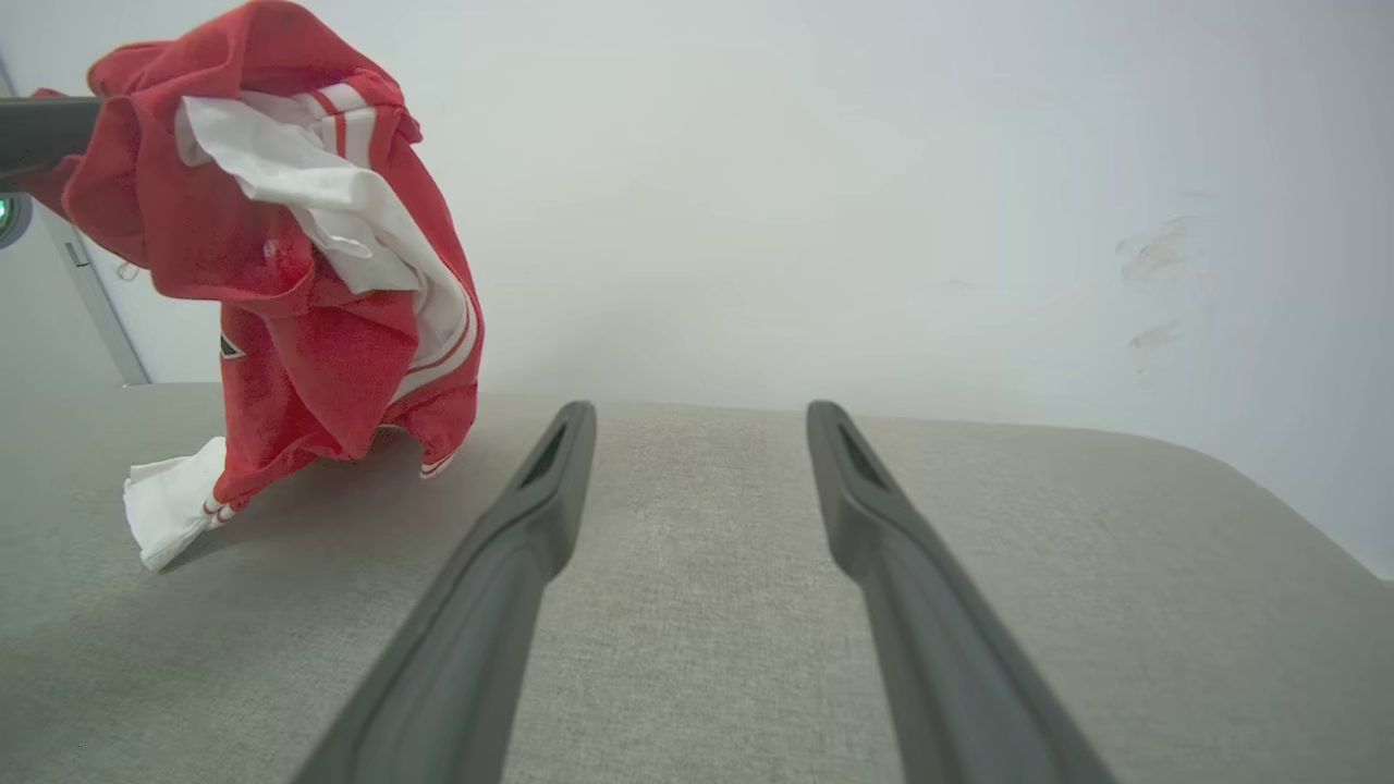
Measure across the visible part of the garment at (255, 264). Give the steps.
True span ~ 17.9 cm
Opposite edges: (179, 38), (320, 457)
Apparent span = sqrt((320 - 179)**2 + (457 - 38)**2) = 442 px
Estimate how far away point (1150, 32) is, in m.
0.442
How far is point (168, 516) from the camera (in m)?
0.284
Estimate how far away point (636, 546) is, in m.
0.287
